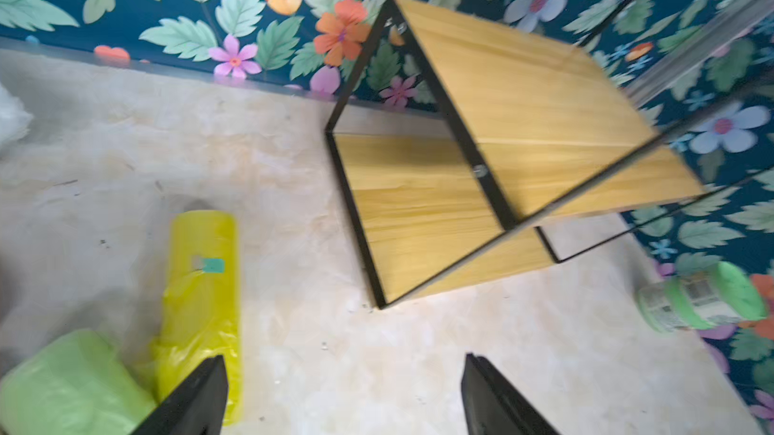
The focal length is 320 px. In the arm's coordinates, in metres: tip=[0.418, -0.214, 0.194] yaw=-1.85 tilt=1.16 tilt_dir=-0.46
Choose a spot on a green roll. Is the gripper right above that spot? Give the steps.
Green roll: at (70, 404)
Where the gripper would land: (257, 420)
Gap right in the picture ≈ -0.104 m
Gap up in the picture ≈ 0.001 m
Picture right, in the arm's axes = (cos(yaw), sin(yaw)) = (cos(-1.85), sin(-1.85)) = (-0.276, -0.961)
Picture up, in the arm's axes = (-sin(yaw), cos(yaw)) = (0.961, -0.276)
Move = gap right · picture right + gap up · picture up = -0.104 · (-0.276, -0.961) + 0.001 · (0.961, -0.276) = (0.030, 0.100) m
New position = tip + move = (0.418, -0.214) + (0.030, 0.100) = (0.448, -0.114) m
Length of the move = √(0.030² + 0.100²) = 0.104 m
Lined up (within 0.02 m)? 0.104 ≥ 0.02, so no
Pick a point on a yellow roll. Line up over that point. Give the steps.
Yellow roll: at (200, 327)
Where the gripper would land: (257, 420)
Gap right in the picture ≈ -0.051 m
Gap up in the picture ≈ 0.044 m
Picture right, in the arm's axes = (cos(yaw), sin(yaw)) = (cos(-1.85), sin(-1.85)) = (-0.276, -0.961)
Picture up, in the arm's axes = (-sin(yaw), cos(yaw)) = (0.961, -0.276)
Move = gap right · picture right + gap up · picture up = -0.051 · (-0.276, -0.961) + 0.044 · (0.961, -0.276) = (0.056, 0.037) m
New position = tip + move = (0.418, -0.214) + (0.056, 0.037) = (0.474, -0.177) m
Length of the move = √(0.056² + 0.037²) = 0.067 m
Lined up to begin with (within 0.02 m)? 0.067 ≥ 0.02, so no
